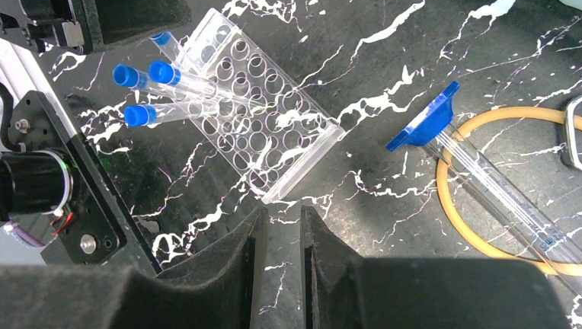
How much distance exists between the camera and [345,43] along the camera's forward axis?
0.252 m

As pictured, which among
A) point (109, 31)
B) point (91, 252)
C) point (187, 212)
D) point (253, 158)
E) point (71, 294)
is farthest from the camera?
point (91, 252)

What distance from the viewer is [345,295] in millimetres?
42

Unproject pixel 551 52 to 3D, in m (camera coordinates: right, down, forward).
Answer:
(0.167, -0.072, 0.207)

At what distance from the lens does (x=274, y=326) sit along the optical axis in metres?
0.277

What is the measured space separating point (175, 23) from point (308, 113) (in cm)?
11.3

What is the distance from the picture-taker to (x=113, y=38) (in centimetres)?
16.3

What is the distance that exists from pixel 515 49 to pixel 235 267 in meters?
0.231

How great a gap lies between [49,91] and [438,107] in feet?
1.270

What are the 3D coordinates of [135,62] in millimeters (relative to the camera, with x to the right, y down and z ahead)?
(-148, -97, 319)

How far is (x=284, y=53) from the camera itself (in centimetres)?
26.8

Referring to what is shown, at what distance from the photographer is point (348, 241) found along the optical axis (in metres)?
0.254

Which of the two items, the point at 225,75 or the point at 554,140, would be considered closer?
the point at 554,140

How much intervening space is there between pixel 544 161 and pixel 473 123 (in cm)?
5.1

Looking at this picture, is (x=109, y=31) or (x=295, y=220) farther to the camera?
(x=295, y=220)

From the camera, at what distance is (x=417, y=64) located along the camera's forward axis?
23.5cm

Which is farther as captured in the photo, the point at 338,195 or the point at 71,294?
the point at 338,195

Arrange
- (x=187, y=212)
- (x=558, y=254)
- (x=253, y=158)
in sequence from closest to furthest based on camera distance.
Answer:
(x=558, y=254)
(x=253, y=158)
(x=187, y=212)

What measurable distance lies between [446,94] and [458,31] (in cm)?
7.0

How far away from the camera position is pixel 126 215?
329mm

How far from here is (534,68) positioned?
0.211 metres

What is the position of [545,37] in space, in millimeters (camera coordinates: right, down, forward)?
(164, -82, 209)

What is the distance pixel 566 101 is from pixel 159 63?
0.841 ft
